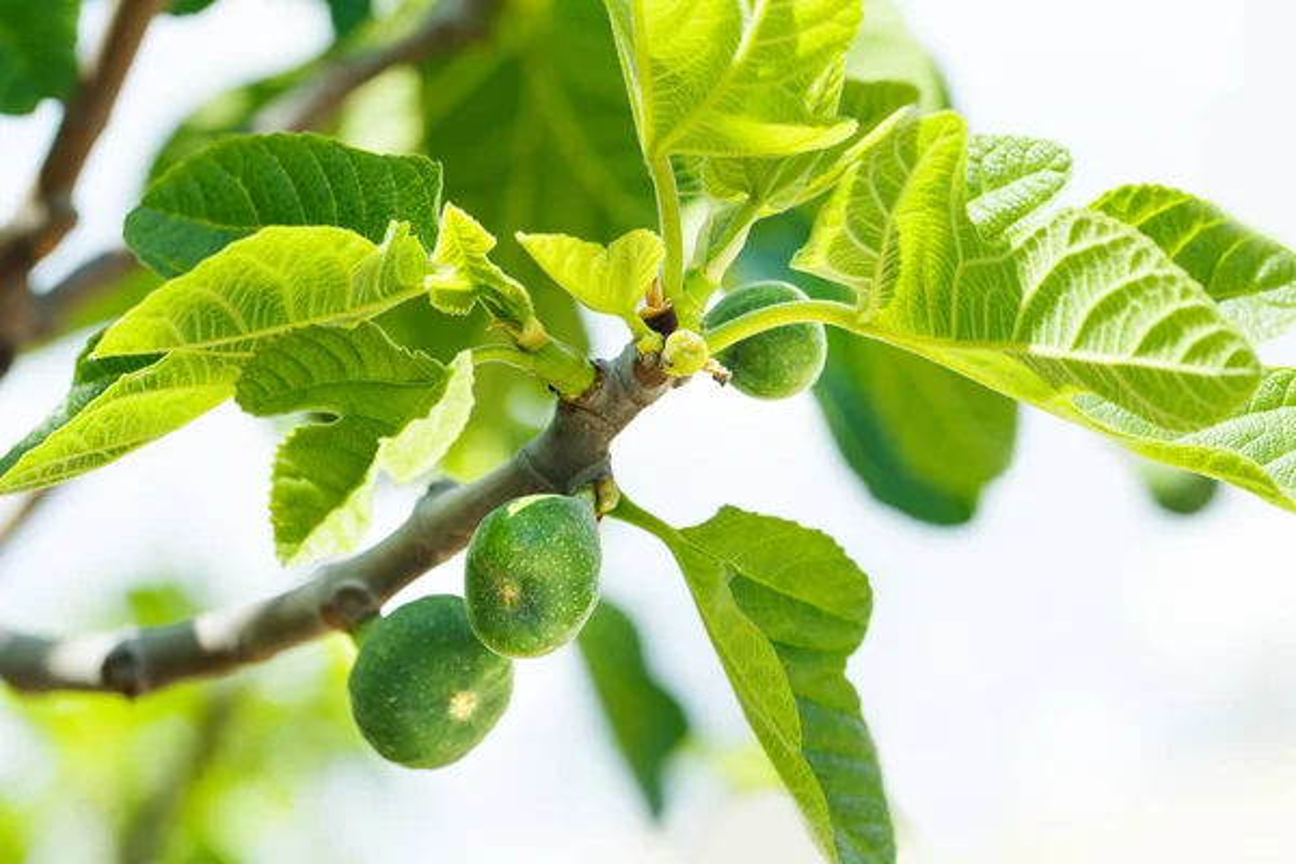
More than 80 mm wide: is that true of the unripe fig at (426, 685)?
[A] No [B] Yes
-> [A]
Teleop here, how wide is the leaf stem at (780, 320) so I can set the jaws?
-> 4 mm.
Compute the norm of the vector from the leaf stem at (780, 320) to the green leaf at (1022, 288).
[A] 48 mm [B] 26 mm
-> [A]
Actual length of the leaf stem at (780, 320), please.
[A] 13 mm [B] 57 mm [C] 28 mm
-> [C]
